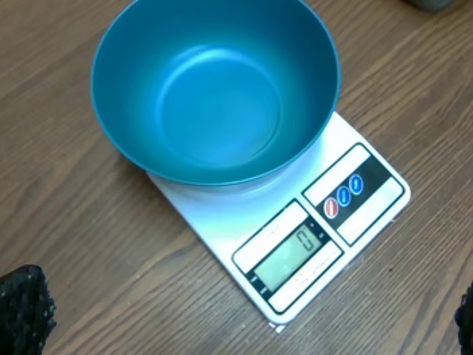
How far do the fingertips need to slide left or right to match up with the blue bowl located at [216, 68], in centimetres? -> left by 4 centimetres
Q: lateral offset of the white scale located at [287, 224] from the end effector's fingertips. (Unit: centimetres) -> right by 2 centimetres
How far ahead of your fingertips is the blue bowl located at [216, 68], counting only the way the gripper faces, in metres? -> 0.29 metres
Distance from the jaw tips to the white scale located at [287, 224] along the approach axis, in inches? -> 8 inches
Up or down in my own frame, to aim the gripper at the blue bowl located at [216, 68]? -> down
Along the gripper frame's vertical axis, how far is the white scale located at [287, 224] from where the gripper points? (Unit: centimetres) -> down by 13 centimetres
